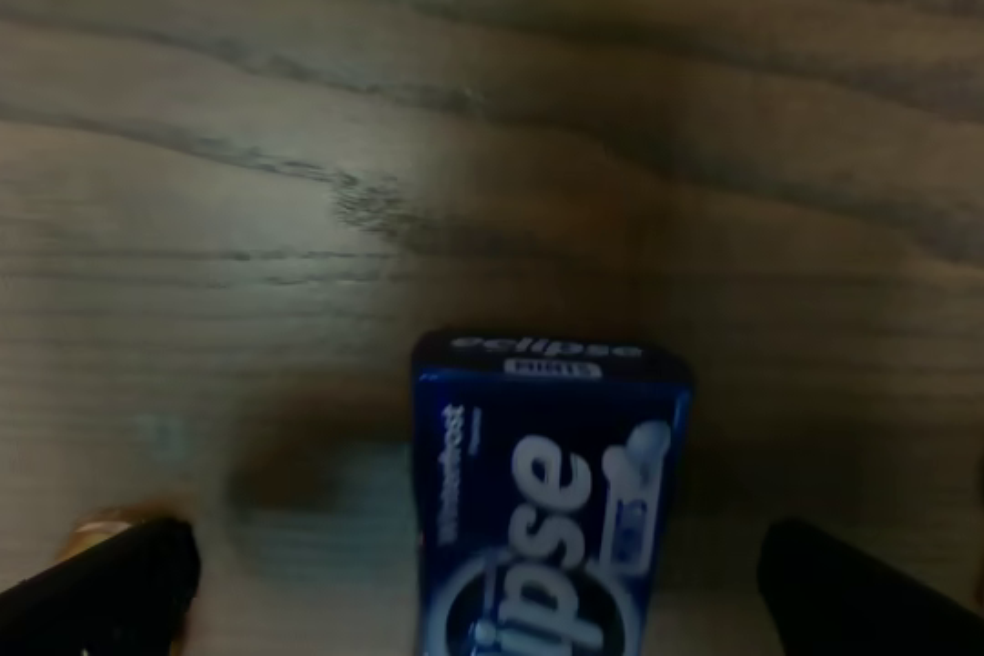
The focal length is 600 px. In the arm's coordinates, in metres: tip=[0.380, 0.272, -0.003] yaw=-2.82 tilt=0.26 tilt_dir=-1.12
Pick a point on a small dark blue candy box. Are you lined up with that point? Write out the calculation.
Small dark blue candy box: pixel (545, 492)
Where the gripper would land: (490, 516)
Offset right in the image: about 0.008 m
Offset up in the image: about 0.012 m
Image right, in the arm's axes = (cos(yaw), sin(yaw)) = (cos(-2.82), sin(-2.82)) = (-0.949, -0.316)
Image up, in the arm's axes = (-sin(yaw), cos(yaw)) = (0.316, -0.949)
Move = offset right * image right + offset up * image up = 0.008 * (-0.949, -0.316) + 0.012 * (0.316, -0.949) = (-0.004, -0.014) m
Target = tip + move = (0.380, 0.272) + (-0.004, -0.014) = (0.376, 0.258) m
Length of the move = sqrt((-0.004)^2 + (-0.014)^2) = 0.015 m
Lined up (within 0.02 m)? 0.015 < 0.02, so yes
